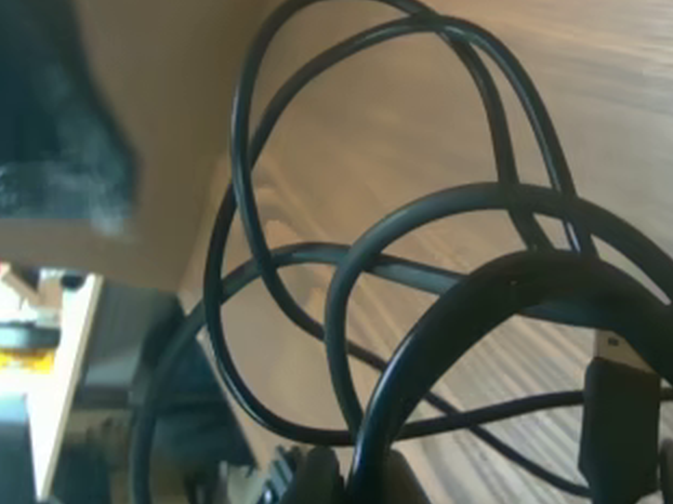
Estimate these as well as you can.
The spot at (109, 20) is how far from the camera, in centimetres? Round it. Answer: 76
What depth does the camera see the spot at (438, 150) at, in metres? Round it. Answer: 0.47
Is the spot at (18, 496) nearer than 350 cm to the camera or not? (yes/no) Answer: Yes
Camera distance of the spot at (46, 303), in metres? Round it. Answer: 2.03
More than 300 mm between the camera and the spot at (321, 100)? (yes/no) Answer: Yes
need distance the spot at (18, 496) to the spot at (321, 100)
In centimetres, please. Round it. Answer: 216
